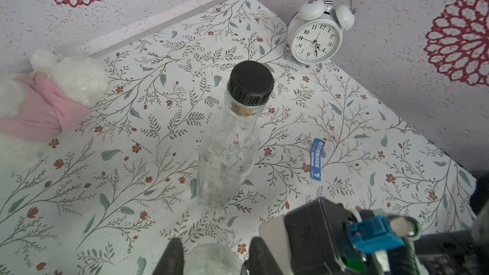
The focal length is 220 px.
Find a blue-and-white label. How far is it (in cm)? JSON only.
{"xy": [317, 144], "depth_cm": 42.0}
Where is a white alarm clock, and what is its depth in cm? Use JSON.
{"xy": [319, 22], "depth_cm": 43.0}
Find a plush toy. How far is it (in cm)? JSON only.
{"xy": [14, 112], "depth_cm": 27.2}
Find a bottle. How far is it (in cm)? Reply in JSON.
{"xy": [229, 147], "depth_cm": 19.1}
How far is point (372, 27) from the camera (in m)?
0.49
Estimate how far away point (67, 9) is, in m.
0.42
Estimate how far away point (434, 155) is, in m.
0.44
